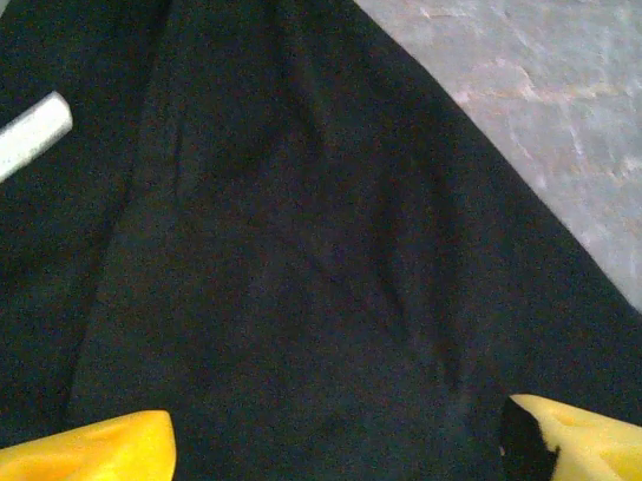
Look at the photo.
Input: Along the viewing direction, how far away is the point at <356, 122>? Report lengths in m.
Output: 0.186 m
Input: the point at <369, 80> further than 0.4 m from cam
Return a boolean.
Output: false
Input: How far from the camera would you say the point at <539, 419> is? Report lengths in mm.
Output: 77 mm
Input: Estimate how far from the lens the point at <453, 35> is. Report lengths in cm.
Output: 19.7 cm
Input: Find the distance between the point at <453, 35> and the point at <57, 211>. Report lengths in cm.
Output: 17.0 cm
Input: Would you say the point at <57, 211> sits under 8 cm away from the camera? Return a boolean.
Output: false
